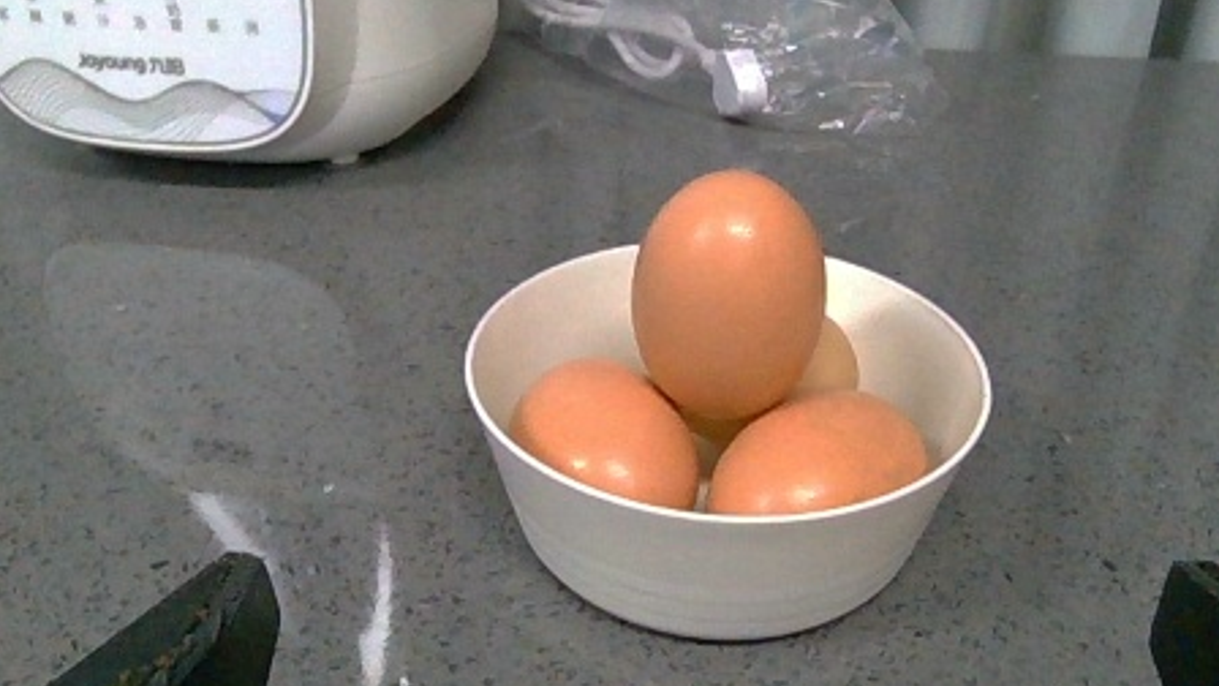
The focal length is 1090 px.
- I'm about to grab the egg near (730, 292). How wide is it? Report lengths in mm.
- 42 millimeters
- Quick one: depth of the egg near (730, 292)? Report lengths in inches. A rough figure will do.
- 9 inches
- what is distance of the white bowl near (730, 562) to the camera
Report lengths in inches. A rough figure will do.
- 8 inches
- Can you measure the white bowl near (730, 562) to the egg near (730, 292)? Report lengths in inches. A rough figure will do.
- 2 inches
